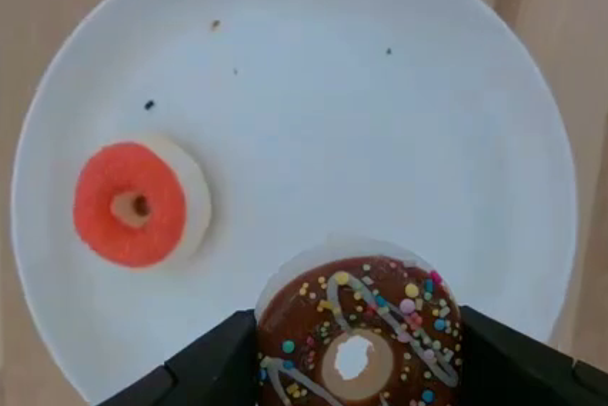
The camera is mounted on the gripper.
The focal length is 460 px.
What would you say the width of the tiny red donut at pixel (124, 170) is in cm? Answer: 4.2 centimeters
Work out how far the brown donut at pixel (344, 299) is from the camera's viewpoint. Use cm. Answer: 8.7 centimeters
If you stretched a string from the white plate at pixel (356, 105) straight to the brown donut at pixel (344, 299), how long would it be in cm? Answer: 10.2 centimeters
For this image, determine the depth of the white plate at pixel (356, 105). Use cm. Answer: 16.9 centimeters
